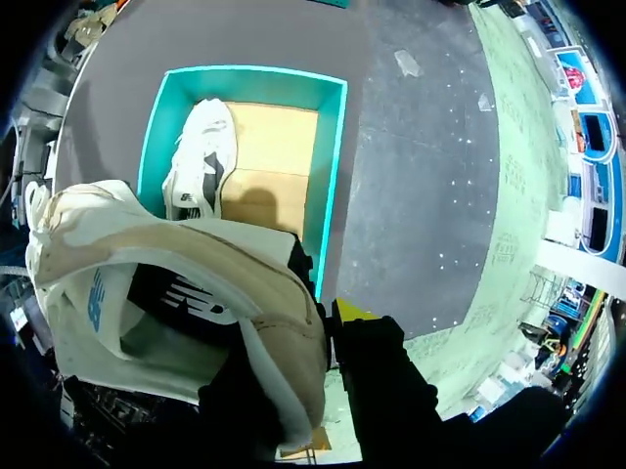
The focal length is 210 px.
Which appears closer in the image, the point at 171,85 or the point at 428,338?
the point at 171,85

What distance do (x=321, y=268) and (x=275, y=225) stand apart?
0.15m

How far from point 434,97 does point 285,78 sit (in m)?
0.54

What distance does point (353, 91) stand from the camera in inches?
15.70

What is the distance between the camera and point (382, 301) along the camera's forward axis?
137.8cm

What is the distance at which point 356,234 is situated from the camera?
1094mm

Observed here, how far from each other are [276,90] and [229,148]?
0.13 metres

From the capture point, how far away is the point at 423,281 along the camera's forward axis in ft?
4.64

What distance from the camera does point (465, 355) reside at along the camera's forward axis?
198.9cm

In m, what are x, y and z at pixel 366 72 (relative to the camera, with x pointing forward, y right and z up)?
(0.396, 0.118, 0.371)

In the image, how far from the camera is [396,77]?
41.6 cm

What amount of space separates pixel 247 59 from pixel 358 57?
266 mm

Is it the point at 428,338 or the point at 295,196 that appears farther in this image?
the point at 428,338

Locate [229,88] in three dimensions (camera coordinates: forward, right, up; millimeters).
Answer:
(288, -158, 245)

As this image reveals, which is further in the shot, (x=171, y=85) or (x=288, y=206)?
(x=288, y=206)

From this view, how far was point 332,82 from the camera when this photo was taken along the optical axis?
0.26 meters

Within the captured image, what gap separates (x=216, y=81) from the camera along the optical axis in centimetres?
25.6

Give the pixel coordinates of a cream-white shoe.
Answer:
(149,260)
